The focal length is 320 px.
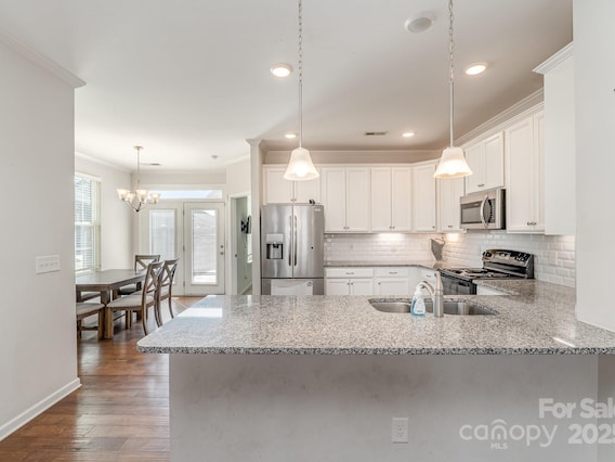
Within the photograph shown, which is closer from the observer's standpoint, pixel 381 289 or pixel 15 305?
pixel 15 305

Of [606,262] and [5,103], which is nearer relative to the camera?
[606,262]

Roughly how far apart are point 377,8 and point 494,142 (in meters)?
1.90

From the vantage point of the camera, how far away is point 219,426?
156 centimetres

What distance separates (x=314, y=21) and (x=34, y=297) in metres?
2.69

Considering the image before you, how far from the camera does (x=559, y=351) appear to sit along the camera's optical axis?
47.7 inches

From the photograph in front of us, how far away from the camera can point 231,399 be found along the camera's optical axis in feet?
5.13

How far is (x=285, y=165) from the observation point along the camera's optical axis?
468 cm

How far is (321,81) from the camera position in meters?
2.79

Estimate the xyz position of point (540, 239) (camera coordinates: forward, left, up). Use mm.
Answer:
(2939, -2091, -73)

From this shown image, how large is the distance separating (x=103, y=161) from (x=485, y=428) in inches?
249

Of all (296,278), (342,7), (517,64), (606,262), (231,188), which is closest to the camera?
(606,262)

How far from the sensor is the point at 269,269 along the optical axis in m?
4.31

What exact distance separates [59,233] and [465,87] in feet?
12.0

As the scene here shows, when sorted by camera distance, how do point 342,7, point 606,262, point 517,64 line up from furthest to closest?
point 517,64
point 342,7
point 606,262

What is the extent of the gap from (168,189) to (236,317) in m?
5.69

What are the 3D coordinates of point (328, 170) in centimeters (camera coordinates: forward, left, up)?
(469, -30, 87)

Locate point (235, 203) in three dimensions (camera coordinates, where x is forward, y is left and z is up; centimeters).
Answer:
(607, 135, 52)

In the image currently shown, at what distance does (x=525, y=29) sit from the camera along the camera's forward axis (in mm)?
2103

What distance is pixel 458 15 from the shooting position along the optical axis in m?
1.96

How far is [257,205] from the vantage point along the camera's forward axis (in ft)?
14.5

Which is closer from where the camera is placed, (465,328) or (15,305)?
(465,328)

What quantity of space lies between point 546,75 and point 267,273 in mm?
3399
